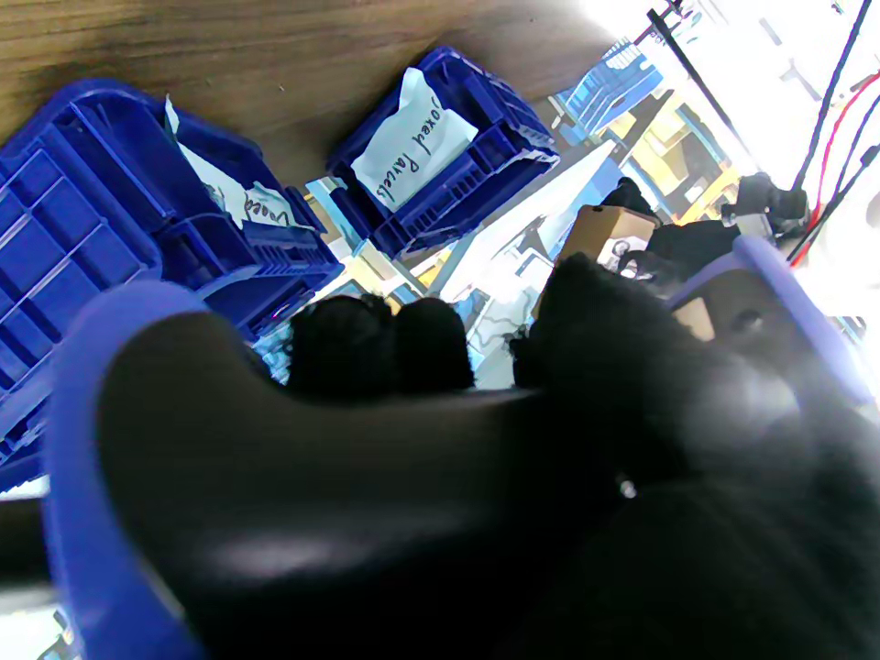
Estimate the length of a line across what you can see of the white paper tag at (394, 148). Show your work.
True span ≈ 12.1 cm
Endpoints: (360, 182), (440, 105)
Span in pixels = √((440 − 360)² + (182 − 105)²) = 111 px
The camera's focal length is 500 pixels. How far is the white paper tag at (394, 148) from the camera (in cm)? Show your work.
Distance = focal length × true span / span in pixels = 500 × 12.1 / 111 = 54.5 cm
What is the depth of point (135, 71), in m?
0.303
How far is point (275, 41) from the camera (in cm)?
36.4
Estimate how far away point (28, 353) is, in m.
0.265
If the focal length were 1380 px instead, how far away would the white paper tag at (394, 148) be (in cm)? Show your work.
Distance = focal length × true span / span in pixels = 1380 × 12.1 / 111 = 150.4 cm
